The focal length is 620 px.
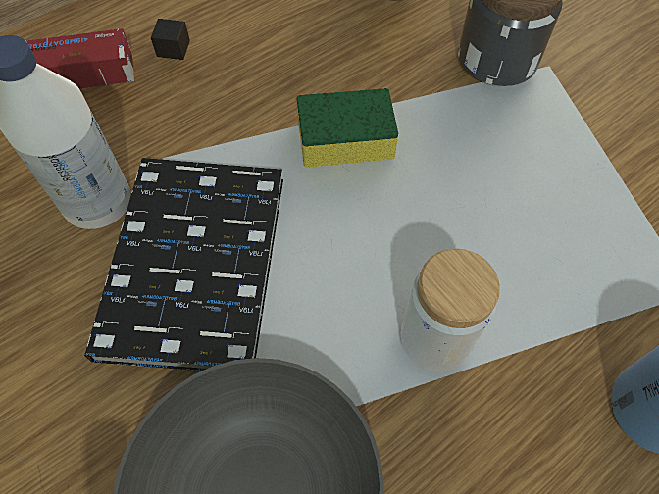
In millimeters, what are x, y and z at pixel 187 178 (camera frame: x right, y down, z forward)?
(-130, -63, 583)

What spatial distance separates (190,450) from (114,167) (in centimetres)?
24.8

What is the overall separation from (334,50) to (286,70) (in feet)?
0.196

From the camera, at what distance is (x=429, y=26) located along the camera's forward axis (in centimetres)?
70.5

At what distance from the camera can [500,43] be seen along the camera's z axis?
60.6 cm

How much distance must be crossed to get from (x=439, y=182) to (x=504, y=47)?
5.91 inches

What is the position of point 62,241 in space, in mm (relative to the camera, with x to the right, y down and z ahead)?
(-239, -5, 574)

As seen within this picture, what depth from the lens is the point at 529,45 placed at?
60.5 centimetres

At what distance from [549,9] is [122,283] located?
46.0 centimetres

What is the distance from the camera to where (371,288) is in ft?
1.802

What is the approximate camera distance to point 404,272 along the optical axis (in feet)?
1.825

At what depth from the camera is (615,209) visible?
0.588 metres

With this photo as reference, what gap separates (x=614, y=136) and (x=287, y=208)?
34.6 cm

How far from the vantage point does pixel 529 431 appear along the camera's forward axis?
0.491 metres

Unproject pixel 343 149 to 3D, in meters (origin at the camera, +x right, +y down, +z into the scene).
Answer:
(0.014, -0.092, 0.590)

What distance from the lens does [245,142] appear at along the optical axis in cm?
62.5

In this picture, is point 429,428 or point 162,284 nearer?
point 429,428

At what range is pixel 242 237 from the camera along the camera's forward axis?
0.553 metres

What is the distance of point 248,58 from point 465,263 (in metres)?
0.374
